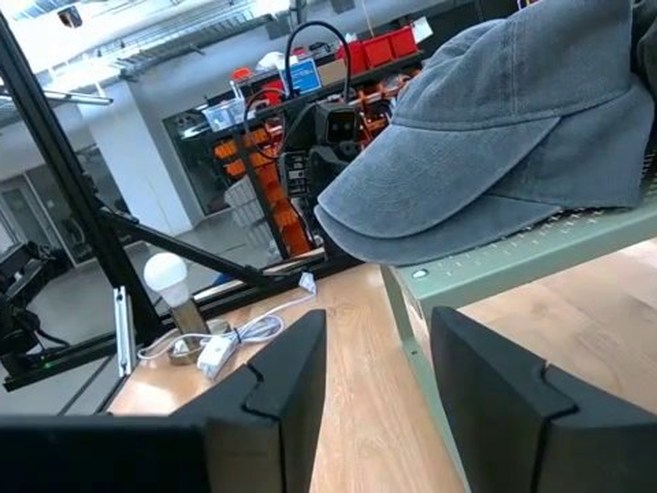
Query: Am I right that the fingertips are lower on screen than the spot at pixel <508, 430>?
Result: No.
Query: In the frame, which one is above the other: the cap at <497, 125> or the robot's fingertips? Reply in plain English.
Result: In the frame, the cap at <497, 125> is above the robot's fingertips.
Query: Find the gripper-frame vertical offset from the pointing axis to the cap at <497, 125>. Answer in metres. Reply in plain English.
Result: You'd move 0.035 m up.
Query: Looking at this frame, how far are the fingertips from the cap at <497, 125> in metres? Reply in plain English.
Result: The gap is 0.177 m.
